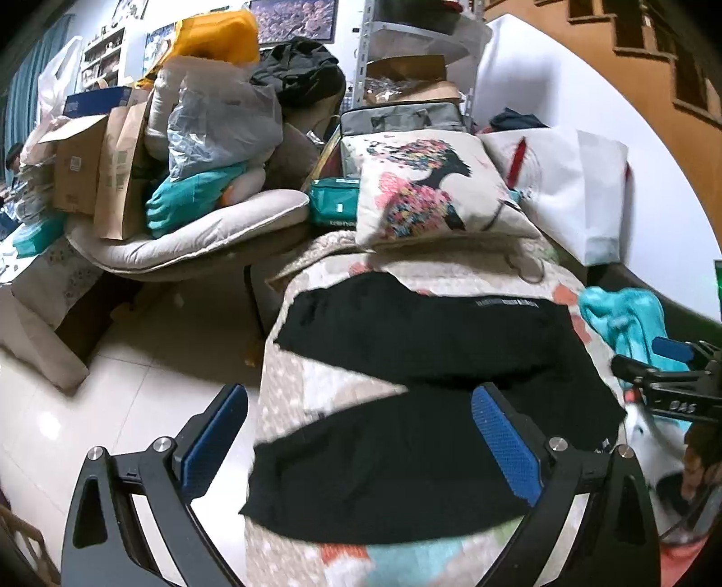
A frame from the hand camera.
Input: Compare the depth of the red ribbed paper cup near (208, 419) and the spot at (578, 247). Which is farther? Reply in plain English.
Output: No red ribbed paper cup in view, so I can't say.
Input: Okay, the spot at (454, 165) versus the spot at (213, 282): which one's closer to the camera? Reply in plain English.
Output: The spot at (454, 165) is closer.
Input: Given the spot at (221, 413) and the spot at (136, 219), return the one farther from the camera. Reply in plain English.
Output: I think the spot at (136, 219).
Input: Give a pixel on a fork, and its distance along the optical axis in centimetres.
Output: I can't tell, because I don't see any fork.
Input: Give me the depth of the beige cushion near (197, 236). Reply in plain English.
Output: Looks like 45.3 cm.
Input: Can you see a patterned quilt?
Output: yep
